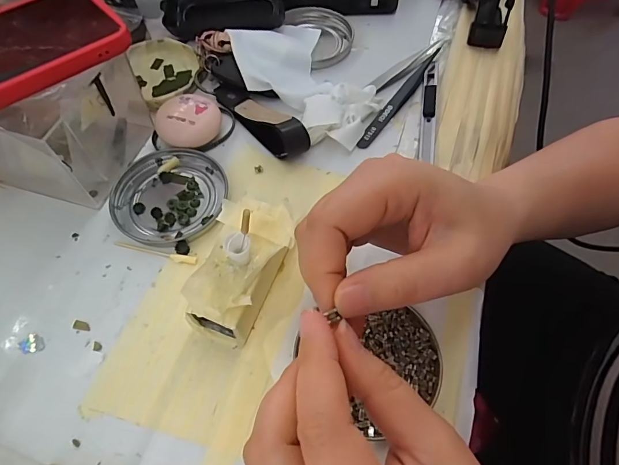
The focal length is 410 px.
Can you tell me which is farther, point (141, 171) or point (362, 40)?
point (362, 40)

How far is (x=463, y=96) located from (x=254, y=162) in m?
0.178

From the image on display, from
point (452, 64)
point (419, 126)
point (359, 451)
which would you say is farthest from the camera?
point (452, 64)

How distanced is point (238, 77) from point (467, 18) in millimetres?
231

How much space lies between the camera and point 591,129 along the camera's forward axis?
0.319 meters

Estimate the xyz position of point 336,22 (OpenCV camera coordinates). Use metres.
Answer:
(0.026, -0.203, 0.394)

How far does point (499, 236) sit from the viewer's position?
19.7 centimetres

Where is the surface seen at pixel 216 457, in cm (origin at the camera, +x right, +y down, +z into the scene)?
(-4.8, 11.5, 20.9)

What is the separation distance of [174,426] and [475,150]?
0.273 meters

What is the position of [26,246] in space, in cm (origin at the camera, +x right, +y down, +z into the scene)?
(-19.1, 0.9, 27.4)

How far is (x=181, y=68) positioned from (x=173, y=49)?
2.1 cm

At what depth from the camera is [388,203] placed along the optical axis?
0.172 m

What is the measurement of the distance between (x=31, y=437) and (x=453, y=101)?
0.358 meters

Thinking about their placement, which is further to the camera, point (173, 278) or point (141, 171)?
point (141, 171)

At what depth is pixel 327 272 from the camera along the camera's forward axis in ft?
0.537

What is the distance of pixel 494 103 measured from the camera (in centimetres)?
33.1

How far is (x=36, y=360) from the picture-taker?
235 mm

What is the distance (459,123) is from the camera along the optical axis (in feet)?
1.045

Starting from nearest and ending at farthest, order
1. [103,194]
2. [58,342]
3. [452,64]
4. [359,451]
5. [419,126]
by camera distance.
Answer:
[359,451] < [58,342] < [103,194] < [419,126] < [452,64]

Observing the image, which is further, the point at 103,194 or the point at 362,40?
the point at 362,40

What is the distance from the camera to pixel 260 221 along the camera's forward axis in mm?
241

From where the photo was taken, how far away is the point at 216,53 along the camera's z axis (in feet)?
1.118

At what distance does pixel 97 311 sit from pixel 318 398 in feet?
0.588
